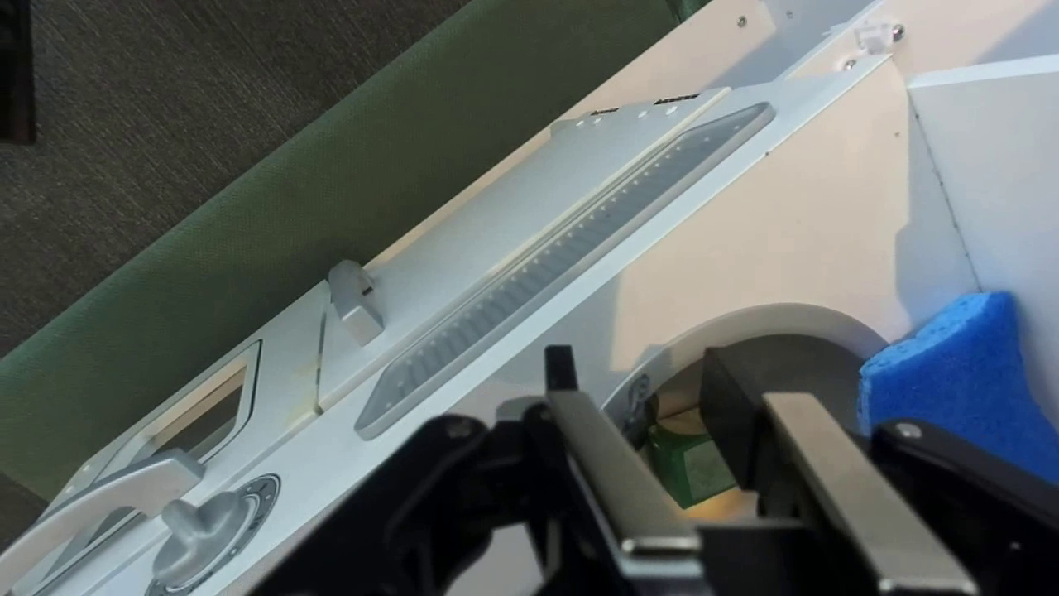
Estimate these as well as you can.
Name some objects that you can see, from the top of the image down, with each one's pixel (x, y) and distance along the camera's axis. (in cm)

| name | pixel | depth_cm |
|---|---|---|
| green plastic object | [495, 74] | 56.9 |
| blue sponge | [961, 374] | 21.4 |

